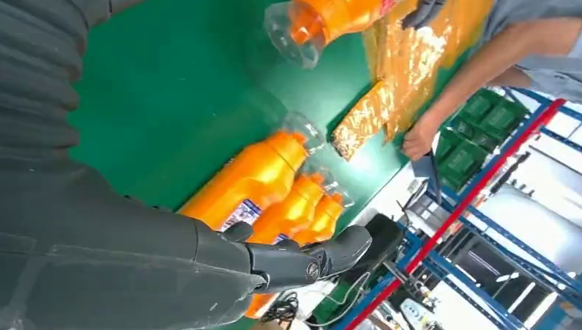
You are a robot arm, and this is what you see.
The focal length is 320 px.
Operator: Give me the range from the camera to the point at x=97, y=75. Reply in plain English.
Robot: The distance from the camera to the point at x=97, y=75 is 9.0 in.
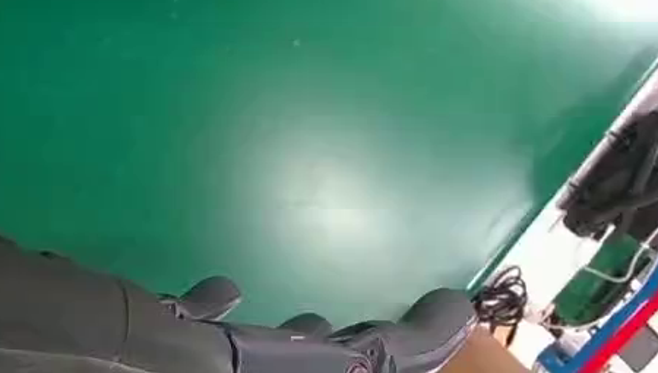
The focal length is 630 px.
Operator: Give me the range from the camera to the point at x=386, y=261. Reply in plain English.
Robot: The distance from the camera to the point at x=386, y=261 is 23.1 in.
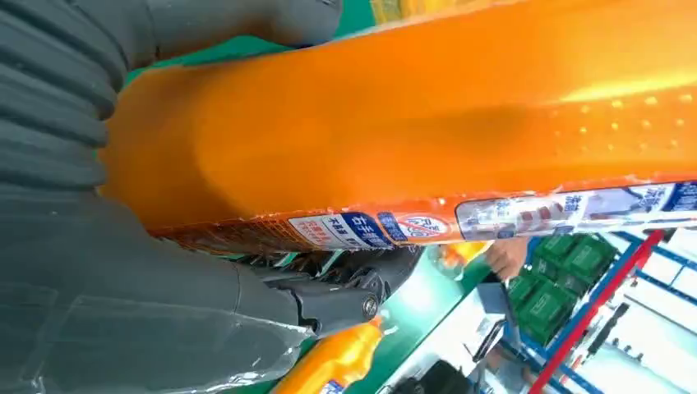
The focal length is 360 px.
Operator: Give me the range from the camera to the point at x=461, y=261. Reply in plain English.
Robot: The distance from the camera to the point at x=461, y=261 is 21.9 in.
